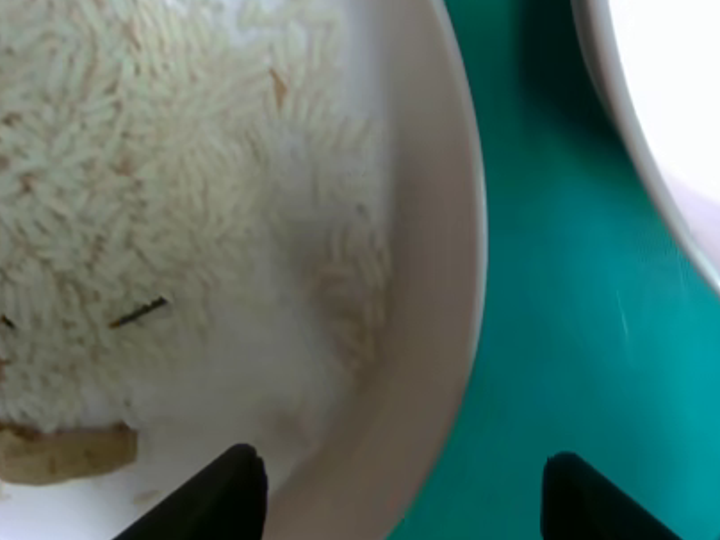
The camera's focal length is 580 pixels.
* **depth at the spot at x=120, y=364:** 11.8 cm
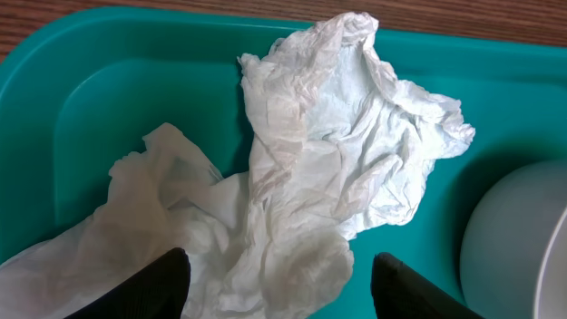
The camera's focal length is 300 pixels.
* **depth at the spot at x=483, y=276:** 13.2 cm
